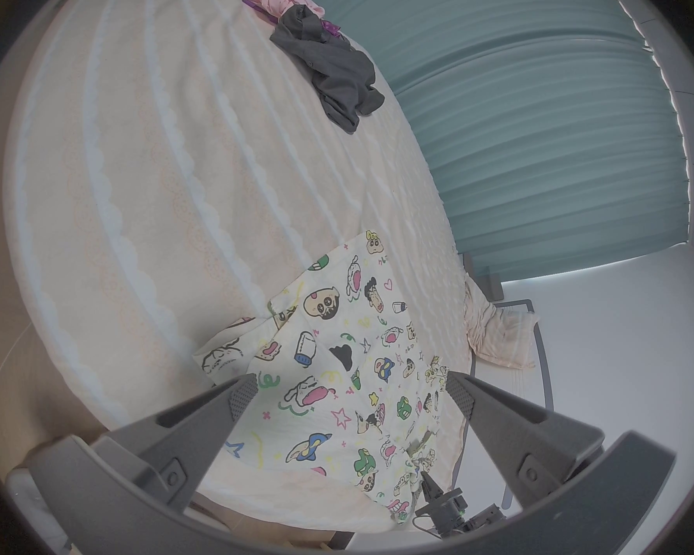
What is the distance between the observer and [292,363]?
0.174 meters

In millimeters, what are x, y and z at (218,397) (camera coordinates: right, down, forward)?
(-50, 46, 62)

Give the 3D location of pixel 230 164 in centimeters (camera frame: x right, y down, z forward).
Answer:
(-12.1, -11.8, 17.6)

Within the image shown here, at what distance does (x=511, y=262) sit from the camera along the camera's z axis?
4.641 ft

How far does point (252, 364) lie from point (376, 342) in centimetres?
20.7

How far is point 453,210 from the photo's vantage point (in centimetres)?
139.6

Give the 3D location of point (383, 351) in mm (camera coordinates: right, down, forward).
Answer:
(60, 124, 322)

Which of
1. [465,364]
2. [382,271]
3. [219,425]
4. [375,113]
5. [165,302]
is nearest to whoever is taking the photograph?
[219,425]

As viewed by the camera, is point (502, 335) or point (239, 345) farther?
point (502, 335)

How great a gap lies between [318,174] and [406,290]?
0.299 metres

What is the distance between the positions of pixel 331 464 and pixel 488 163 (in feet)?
5.486

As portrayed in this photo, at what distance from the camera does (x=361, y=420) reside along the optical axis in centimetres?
22.9

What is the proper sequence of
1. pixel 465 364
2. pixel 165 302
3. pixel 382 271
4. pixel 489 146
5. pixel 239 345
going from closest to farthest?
1. pixel 165 302
2. pixel 239 345
3. pixel 382 271
4. pixel 465 364
5. pixel 489 146

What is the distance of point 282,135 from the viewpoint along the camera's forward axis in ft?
0.778

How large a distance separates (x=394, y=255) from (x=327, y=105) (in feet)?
1.107

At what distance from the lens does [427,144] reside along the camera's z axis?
1.210 meters

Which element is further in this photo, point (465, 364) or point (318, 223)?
point (465, 364)

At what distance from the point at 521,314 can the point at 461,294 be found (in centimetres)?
52.0

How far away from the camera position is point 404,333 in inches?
15.01

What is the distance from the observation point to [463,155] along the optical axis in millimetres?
1143

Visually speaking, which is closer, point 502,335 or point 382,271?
point 382,271

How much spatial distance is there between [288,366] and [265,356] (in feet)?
0.076

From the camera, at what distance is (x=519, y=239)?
127.4 centimetres
